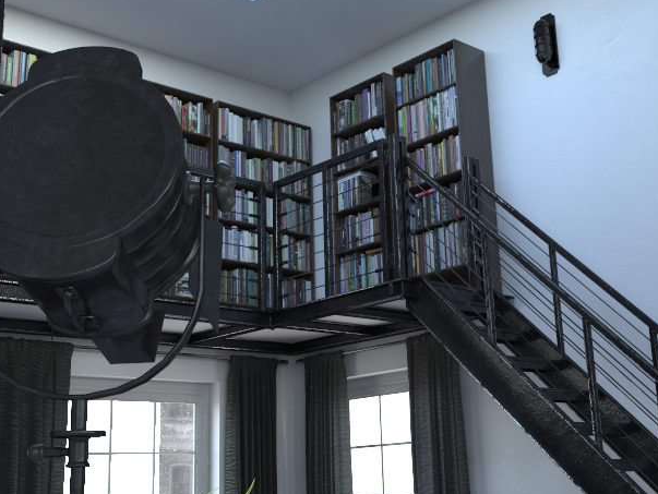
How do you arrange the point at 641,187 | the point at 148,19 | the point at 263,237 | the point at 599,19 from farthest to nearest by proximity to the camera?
1. the point at 148,19
2. the point at 263,237
3. the point at 599,19
4. the point at 641,187

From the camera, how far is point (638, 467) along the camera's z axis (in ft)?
14.4

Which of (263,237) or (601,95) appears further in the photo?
(263,237)

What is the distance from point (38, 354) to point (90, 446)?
75cm

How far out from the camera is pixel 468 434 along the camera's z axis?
230 inches

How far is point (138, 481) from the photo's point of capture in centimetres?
636

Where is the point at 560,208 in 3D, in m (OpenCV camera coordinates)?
(1.34, -0.22, 5.55)

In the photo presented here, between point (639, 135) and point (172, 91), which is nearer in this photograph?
point (639, 135)

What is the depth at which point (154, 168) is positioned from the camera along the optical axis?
133 centimetres

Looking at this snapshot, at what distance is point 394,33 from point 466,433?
280cm

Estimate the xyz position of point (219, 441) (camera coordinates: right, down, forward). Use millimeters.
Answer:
(-738, 1317, 6655)

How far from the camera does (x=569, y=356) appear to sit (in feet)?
17.6

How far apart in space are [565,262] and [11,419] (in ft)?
10.8

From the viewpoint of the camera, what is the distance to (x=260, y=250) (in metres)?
6.03

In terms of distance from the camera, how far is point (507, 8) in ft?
19.9

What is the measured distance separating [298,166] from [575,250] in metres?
2.54

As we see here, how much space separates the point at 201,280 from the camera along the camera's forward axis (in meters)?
1.38

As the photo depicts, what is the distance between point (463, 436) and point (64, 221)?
15.7 ft

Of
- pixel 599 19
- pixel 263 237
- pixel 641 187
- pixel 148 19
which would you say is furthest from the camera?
pixel 148 19

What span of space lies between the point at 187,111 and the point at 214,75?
2.22 ft

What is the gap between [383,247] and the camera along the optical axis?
5.28 meters

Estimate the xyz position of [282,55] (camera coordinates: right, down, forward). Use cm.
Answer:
(-34, -140, 704)

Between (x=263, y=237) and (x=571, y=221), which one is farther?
(x=263, y=237)
